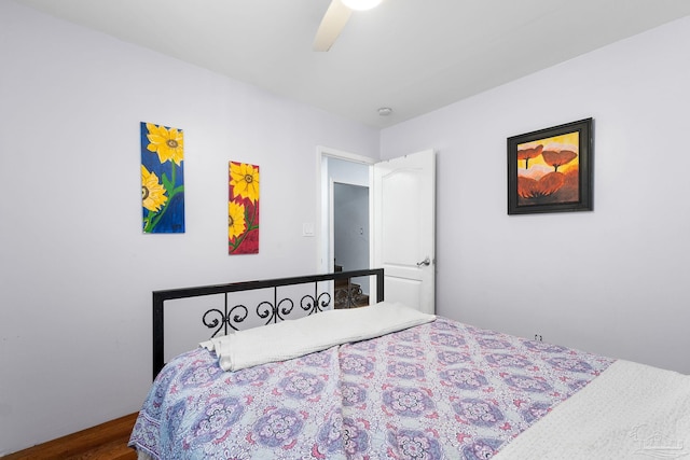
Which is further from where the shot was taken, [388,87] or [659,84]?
[388,87]

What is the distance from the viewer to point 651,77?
1.84 metres

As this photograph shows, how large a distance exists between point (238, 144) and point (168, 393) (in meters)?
1.94

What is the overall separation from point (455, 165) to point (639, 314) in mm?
1704

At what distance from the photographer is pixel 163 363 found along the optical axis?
54.7 inches

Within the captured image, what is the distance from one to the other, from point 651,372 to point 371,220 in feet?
8.41

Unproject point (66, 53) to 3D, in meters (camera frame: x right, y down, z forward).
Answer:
(-1.66, -1.05, 1.79)

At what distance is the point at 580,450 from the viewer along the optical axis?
72cm

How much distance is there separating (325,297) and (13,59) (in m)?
2.76

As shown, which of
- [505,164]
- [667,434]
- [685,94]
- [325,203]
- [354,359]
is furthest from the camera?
[325,203]

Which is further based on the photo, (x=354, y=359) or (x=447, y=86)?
(x=447, y=86)

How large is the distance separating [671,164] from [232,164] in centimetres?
291

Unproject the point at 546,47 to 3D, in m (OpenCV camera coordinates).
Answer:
(1.35, -1.22, 2.02)

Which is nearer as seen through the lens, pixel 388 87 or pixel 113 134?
pixel 113 134

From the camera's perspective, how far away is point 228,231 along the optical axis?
242cm

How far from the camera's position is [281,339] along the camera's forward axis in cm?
135

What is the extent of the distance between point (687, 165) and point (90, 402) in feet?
12.5

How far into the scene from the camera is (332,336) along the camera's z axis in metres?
1.43

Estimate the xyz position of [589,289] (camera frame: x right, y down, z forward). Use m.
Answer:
(1.68, 0.41, 2.08)

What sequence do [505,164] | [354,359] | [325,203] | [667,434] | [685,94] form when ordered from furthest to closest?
[325,203], [505,164], [685,94], [354,359], [667,434]

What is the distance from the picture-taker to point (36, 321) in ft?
5.60

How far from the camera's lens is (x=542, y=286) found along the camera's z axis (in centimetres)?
230

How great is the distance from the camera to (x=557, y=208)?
2193mm
